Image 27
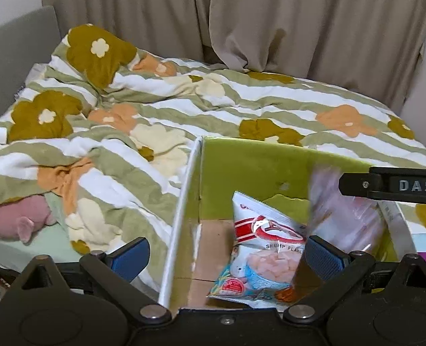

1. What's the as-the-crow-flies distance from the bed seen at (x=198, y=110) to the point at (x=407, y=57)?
The vector from the bed seen at (x=198, y=110) to the point at (x=407, y=57) has a length of 48.2 inches.
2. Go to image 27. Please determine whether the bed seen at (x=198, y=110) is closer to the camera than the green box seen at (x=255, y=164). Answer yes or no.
No
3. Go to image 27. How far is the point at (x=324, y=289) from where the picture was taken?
The z-distance from the camera to the point at (x=324, y=289) is 2.6 inches.
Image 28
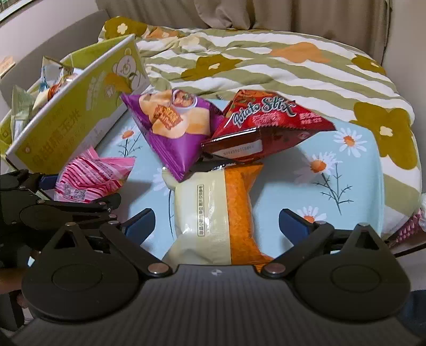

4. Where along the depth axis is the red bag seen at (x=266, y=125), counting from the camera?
The distance between the camera and the red bag seen at (x=266, y=125) comes out to 6.4 inches.
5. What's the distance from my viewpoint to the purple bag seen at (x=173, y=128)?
The camera depth at the purple bag seen at (x=173, y=128) is 7.3 inches.
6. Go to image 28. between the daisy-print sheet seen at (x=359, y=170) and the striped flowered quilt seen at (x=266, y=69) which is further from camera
Between the daisy-print sheet seen at (x=359, y=170) and the striped flowered quilt seen at (x=266, y=69), the more distant from the lens is the striped flowered quilt.
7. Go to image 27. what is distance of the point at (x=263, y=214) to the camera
The distance between the camera and the point at (x=263, y=214) comes out to 10.4 inches.
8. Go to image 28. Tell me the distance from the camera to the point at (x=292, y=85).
Judging by eye, the point at (x=292, y=85) is 24.7 inches from the camera.
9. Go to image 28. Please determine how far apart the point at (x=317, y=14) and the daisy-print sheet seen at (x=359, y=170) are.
The Euclidean distance from the point at (x=317, y=14) to the daisy-print sheet seen at (x=359, y=170) measures 44.9 inches.
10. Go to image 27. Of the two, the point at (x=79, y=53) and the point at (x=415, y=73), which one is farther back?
Of the point at (x=79, y=53) and the point at (x=415, y=73), the more distant from the viewpoint is the point at (x=415, y=73).
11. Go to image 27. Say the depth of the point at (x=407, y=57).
The depth of the point at (x=407, y=57) is 38.7 inches.
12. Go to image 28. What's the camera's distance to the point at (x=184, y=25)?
From the lens, the point at (x=184, y=25) is about 45.5 inches away.
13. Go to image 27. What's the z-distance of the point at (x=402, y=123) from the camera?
The distance between the lens and the point at (x=402, y=123) is 38.6 inches.
